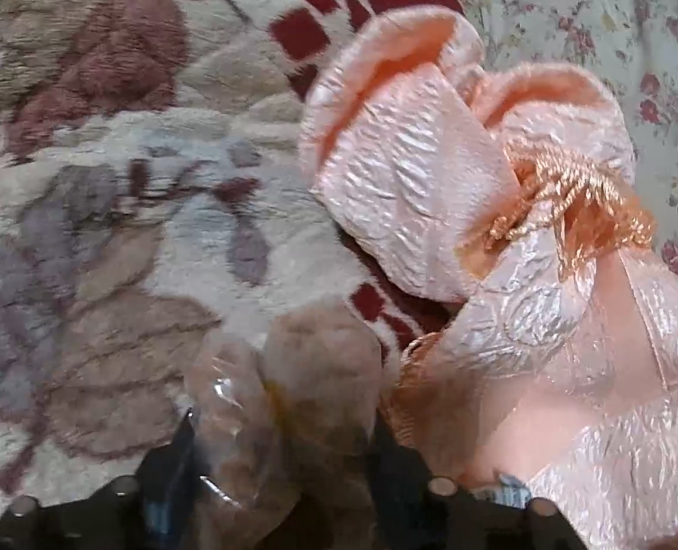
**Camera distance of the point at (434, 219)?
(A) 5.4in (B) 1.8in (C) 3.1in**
A

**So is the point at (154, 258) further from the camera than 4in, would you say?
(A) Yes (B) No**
A

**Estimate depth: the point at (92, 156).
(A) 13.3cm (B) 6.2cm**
A

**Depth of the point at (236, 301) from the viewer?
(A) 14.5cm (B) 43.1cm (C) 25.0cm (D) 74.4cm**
A

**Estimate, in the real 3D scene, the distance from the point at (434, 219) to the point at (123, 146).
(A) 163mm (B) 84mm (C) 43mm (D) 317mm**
A

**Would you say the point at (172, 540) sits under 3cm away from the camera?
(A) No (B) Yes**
A

